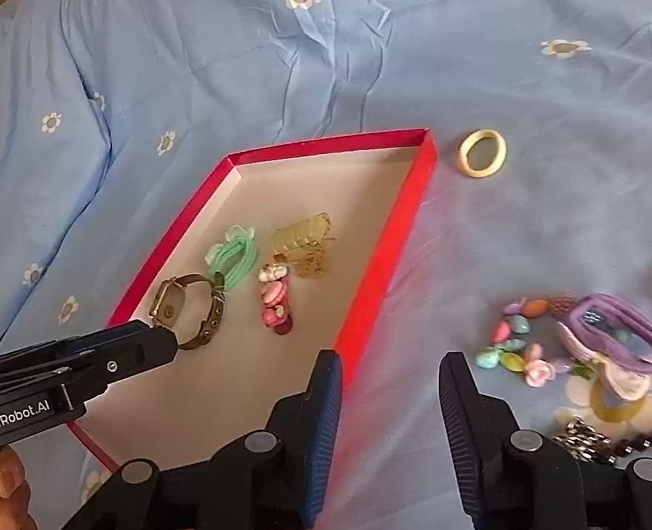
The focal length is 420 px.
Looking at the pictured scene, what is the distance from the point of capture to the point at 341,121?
0.408 metres

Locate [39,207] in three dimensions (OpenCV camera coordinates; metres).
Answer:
(-0.560, -0.105, 0.665)

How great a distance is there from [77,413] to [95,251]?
1.606 feet

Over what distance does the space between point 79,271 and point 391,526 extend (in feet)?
1.853

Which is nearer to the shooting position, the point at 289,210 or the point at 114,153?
the point at 289,210

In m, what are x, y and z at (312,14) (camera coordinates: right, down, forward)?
(-0.026, -0.309, 0.452)

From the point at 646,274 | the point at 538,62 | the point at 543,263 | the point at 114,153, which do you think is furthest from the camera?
the point at 114,153

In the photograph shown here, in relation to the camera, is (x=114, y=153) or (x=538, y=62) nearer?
(x=538, y=62)

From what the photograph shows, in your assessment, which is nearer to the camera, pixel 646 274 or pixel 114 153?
pixel 646 274

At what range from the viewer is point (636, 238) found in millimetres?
170

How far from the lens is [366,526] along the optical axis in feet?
0.491

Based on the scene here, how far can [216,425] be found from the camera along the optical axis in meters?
0.230

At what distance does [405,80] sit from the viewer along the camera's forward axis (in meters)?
0.376

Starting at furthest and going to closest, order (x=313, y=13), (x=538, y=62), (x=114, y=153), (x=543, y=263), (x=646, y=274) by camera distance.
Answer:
(x=114, y=153), (x=313, y=13), (x=538, y=62), (x=543, y=263), (x=646, y=274)

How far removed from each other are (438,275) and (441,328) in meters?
0.036

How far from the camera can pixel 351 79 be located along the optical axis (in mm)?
455

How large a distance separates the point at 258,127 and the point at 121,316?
30.9cm

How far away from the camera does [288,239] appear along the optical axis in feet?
0.868

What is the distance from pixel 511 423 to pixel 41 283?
0.762m

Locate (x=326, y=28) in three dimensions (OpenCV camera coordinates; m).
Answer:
(-0.007, -0.290, 0.457)

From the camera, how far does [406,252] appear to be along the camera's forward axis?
0.251 m

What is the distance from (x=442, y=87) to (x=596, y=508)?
13.71 inches

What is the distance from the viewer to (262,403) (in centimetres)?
22.5
